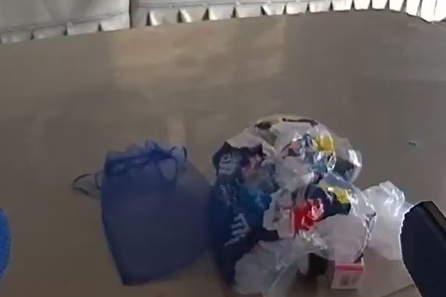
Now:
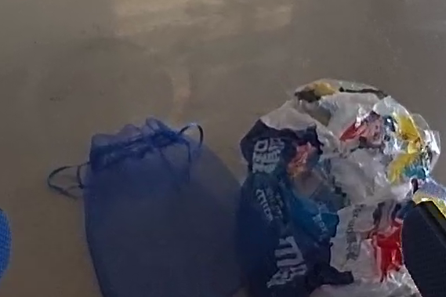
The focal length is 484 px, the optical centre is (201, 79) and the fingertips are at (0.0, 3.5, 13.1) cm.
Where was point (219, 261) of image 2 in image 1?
[194, 236]
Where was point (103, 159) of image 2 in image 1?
[114, 168]
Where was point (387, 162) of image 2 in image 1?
[308, 164]
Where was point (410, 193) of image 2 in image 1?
[314, 180]
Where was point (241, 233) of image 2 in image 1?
[210, 216]
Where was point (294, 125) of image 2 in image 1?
[248, 144]
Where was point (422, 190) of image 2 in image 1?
[326, 180]
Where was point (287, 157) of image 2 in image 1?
[242, 164]
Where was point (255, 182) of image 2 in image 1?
[219, 181]
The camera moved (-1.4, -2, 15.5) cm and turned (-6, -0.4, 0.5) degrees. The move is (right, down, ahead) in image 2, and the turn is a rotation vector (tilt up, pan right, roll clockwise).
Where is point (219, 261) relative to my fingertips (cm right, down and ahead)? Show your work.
In image 1: (194, 236)
Lens distortion: large, but it has little effect on this depth
With the camera's turn undone = (194, 236) rotated by (6, 0.4, -0.5) degrees = (199, 182)
Shift in y = 182 - 261 = -79 px
Pixels from centre = 182 - 79 = 103 px
Depth = (focal length * move down - pixels from centre * move ahead) / shift = (484 * (-2) - 103 * 15.5) / (-79) = (-968 - 1596.5) / (-79) = -2564.5 / (-79) = 32.5 cm
Right of the camera ~ 1.3 cm
Down from the camera ~ 12.8 cm
Offset = (right, down, depth) - fingertips = (1.3, 12.8, 32.5) - (0.0, 3.5, 13.1) = (1.3, 9.3, 19.4) cm
Is that point where the fingertips would close? no
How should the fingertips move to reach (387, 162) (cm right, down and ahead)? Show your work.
In image 1: (308, 164)
Lens distortion: too large to triangulate
Estimated depth ~ 27.6 cm
Right of the camera ~ 11.3 cm
Down from the camera ~ 5.0 cm
Offset = (right, down, depth) - fingertips = (11.3, 5.0, 27.6) - (0.0, 3.5, 13.1) = (11.3, 1.5, 14.5) cm
Is that point where the fingertips would close? no
